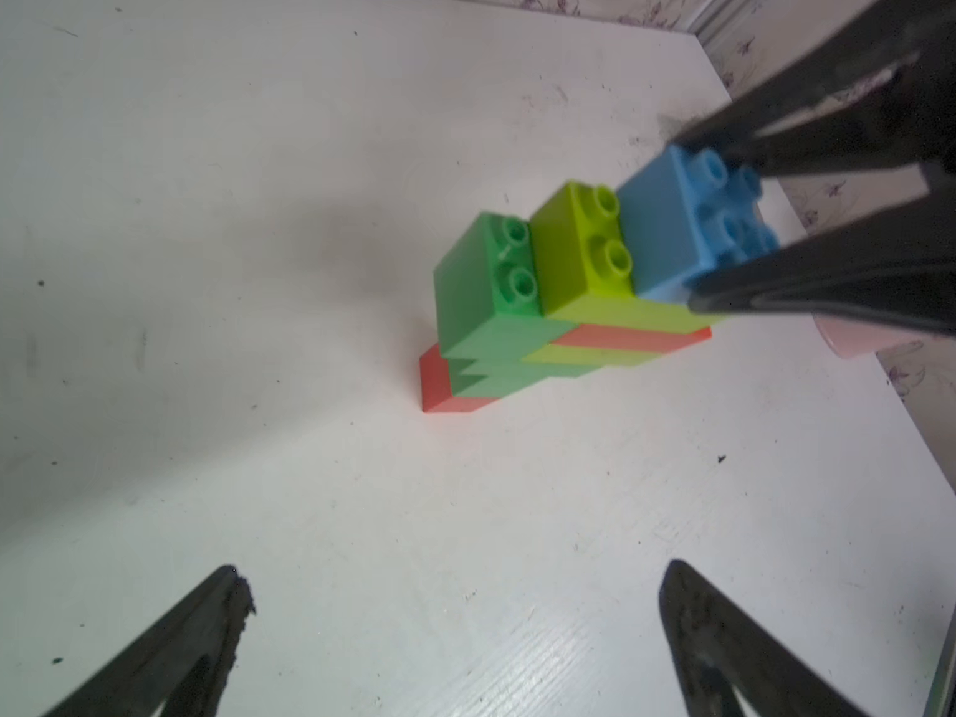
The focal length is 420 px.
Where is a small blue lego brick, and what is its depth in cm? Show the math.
Position in the image: (692, 229)
Edge pixels: (670, 145), (707, 272)
Size in the image = sqrt((707 - 670)**2 + (272 - 145)**2) = 132 px
True size ~ 3.5 cm
Distance = focal length * true size / size in the image = 420 * 3.5 / 132 = 11.1 cm
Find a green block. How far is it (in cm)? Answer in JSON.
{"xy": [492, 325], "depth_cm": 12.7}
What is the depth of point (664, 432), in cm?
32.7
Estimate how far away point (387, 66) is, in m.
0.314
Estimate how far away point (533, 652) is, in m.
0.229
